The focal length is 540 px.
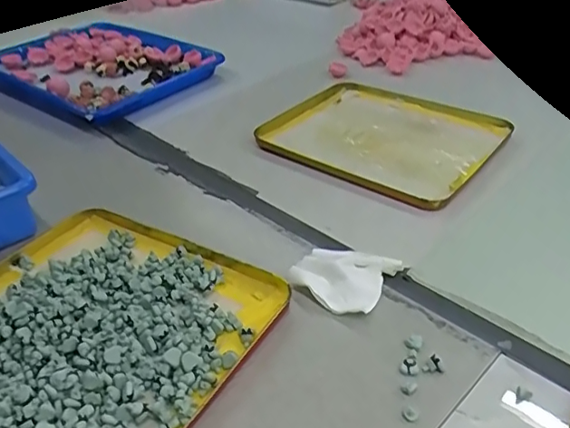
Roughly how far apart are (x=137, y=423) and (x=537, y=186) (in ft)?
1.445

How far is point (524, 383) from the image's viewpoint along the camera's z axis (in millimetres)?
362

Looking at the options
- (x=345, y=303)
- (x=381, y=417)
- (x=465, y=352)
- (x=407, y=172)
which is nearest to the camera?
(x=381, y=417)

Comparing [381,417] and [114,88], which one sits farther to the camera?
[114,88]

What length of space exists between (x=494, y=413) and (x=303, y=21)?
1074 mm

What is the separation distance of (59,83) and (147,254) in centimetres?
42.6

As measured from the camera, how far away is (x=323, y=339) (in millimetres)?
403

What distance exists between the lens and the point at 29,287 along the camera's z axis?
17.96 inches

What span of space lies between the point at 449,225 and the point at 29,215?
409 millimetres

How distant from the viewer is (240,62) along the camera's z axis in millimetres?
1189

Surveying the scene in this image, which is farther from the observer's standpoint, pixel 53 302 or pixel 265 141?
pixel 265 141

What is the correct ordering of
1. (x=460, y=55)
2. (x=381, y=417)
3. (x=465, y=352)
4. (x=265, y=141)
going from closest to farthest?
(x=381, y=417) < (x=465, y=352) < (x=265, y=141) < (x=460, y=55)

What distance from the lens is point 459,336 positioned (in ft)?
1.291

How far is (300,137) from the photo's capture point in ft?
2.117

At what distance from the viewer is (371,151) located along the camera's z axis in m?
0.613

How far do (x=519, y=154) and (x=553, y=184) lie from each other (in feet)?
0.154

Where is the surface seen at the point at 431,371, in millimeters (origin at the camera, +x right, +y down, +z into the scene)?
(100, 107, 369)

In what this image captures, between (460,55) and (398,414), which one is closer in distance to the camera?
(398,414)

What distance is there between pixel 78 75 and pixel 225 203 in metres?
0.395

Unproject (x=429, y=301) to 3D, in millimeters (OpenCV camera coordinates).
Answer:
(113, 68, 424)

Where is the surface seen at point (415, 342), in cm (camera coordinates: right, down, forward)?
(9.3, 9.2, 38.9)

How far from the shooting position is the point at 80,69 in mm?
832

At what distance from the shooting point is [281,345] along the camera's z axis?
15.79 inches
